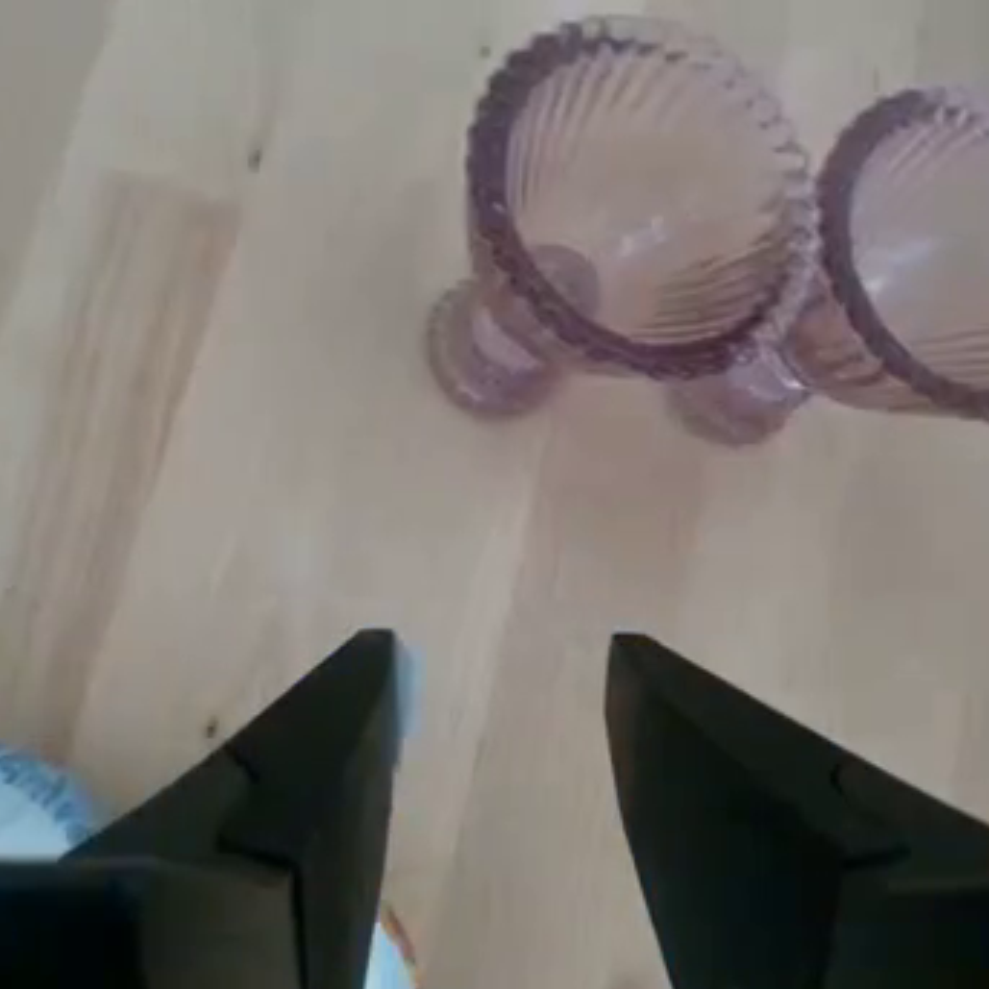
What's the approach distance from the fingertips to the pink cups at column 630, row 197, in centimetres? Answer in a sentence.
Moving straight along its axis, the tool tip reaches the level of the pink cups at column 630, row 197 after 9.1 cm.
